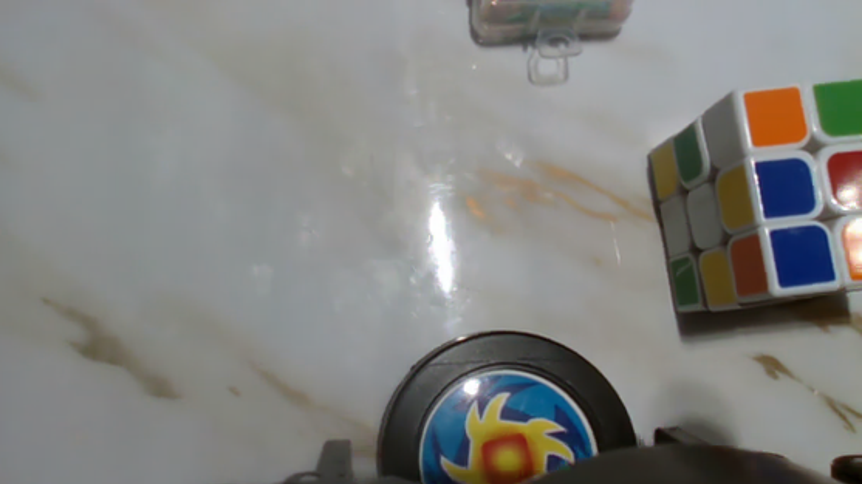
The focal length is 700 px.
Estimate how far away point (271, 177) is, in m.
0.238
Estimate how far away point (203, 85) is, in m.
0.243
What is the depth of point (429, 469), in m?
0.194
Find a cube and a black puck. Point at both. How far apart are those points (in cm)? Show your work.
Cube: at (757, 118), depth ≈ 18.0 cm
Black puck: at (506, 410), depth ≈ 19.8 cm
Difference across the image ≈ 9.9 cm
Depth difference = 19.8 - 18.0 = 1.8 cm
Total distance = √(difference across the image² + depth difference²) = √(9.9² + 1.8²) = 10.1 cm
